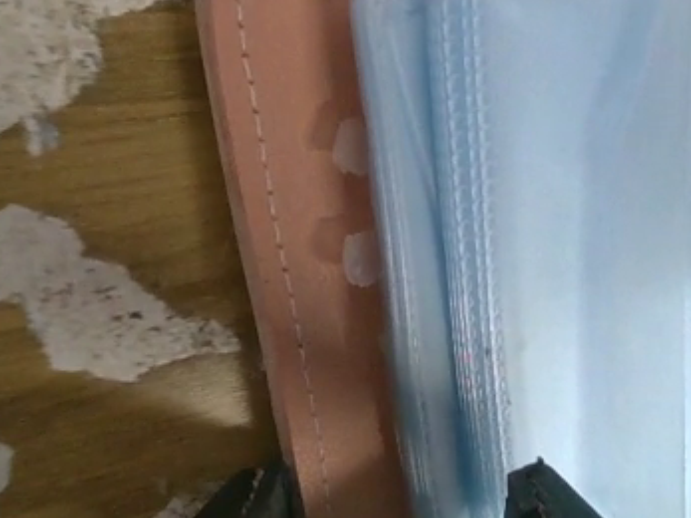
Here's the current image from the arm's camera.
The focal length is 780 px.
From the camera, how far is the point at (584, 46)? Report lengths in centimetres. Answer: About 9.0 centimetres.
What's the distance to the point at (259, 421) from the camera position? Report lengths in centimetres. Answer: About 9.7 centimetres.
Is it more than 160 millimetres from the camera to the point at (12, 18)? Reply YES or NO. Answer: NO.
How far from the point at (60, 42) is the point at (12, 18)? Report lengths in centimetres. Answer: About 0.5 centimetres.
